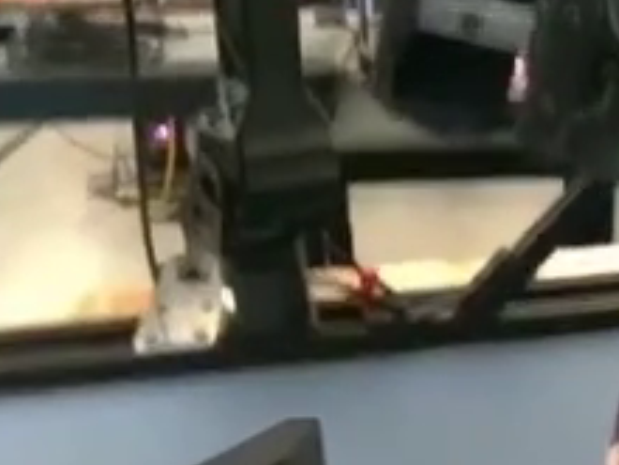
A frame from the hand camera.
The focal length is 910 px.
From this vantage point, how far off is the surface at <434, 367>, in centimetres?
59.8
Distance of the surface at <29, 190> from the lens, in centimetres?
412.9
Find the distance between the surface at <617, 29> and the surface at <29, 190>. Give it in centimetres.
409.6
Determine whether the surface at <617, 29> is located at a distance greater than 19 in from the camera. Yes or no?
No
